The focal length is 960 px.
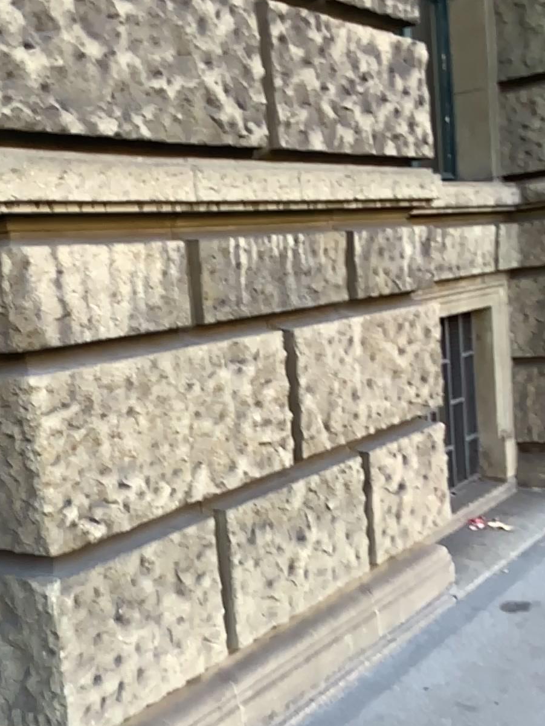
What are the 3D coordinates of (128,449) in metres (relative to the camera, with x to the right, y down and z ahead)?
(-0.38, 0.23, 2.53)

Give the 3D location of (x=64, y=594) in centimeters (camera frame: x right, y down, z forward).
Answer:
(-52, 58, 234)

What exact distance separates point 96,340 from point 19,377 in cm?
25

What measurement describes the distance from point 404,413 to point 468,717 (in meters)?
1.19

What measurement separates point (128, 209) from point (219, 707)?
149 centimetres

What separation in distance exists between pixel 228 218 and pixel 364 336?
0.86m

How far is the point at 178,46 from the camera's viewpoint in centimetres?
272

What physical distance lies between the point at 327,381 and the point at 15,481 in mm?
1279

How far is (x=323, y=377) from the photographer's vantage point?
130 inches

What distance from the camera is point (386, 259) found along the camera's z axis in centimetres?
377

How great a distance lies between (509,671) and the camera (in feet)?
11.0

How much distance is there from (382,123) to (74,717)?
2399 mm

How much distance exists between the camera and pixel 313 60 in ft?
10.8

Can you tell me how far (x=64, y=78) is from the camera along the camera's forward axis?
2375mm

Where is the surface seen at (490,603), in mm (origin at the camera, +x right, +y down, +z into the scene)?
(925, 1020, 4037)

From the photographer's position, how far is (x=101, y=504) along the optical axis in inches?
96.8

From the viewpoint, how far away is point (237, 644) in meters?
2.91

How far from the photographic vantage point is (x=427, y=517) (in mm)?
3899
